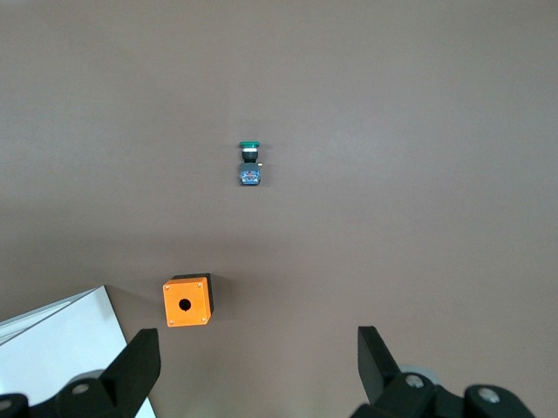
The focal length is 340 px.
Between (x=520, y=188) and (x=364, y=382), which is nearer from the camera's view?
(x=364, y=382)

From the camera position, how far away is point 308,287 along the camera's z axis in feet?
2.140

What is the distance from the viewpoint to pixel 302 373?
667mm

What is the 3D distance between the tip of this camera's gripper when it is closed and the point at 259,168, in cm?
46.7

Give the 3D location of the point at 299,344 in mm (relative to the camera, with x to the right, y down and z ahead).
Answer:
(36, 264, 662)

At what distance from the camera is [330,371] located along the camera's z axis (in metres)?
0.665

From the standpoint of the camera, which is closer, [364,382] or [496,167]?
[364,382]

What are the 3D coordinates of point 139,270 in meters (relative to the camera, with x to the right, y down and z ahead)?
(-0.278, 0.118, 0.657)

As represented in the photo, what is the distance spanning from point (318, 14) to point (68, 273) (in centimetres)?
68.9

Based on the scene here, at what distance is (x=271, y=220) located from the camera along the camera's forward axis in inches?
25.33

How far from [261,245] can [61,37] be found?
0.539 meters

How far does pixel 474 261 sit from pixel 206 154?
55.0cm

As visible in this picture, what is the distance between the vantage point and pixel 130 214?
0.649m

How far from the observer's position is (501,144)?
2.037ft

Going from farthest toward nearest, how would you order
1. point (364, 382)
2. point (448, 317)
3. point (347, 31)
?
1. point (448, 317)
2. point (347, 31)
3. point (364, 382)

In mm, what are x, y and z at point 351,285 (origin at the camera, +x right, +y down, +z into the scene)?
(136, 144, 650)

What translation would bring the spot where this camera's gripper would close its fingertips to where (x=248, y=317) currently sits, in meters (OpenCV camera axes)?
(-0.052, 0.150, 0.496)

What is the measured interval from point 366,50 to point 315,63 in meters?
0.096

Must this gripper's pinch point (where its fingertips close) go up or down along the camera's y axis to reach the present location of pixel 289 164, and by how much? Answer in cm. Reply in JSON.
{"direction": "up", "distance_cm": 14.6}

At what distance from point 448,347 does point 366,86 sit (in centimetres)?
52.6

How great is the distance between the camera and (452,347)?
2.150ft

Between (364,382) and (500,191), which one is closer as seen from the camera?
(364,382)

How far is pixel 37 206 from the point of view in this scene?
0.652m

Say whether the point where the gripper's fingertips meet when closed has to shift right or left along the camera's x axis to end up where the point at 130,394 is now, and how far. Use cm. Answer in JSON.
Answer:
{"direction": "left", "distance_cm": 4.3}

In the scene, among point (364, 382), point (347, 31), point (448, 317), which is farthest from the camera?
point (448, 317)

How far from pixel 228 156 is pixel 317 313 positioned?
0.347 meters

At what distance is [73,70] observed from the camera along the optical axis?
2.063 ft
